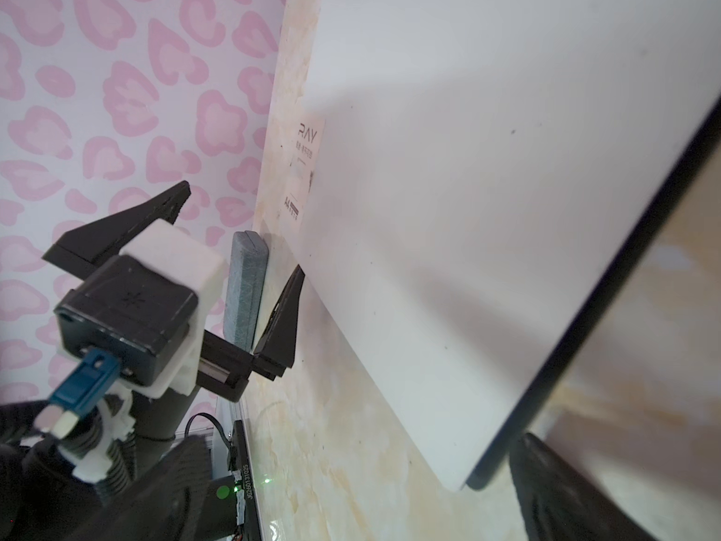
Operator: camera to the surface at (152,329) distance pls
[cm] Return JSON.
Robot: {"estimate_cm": 9.7}
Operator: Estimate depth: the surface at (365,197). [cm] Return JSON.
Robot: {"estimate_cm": 17.9}
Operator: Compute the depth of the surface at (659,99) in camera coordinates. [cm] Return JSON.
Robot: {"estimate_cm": 7.6}
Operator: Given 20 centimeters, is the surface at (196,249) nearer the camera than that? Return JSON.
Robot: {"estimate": true}
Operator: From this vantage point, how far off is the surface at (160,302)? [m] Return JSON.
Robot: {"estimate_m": 0.104}
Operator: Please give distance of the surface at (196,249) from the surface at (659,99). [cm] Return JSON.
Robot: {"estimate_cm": 14.7}
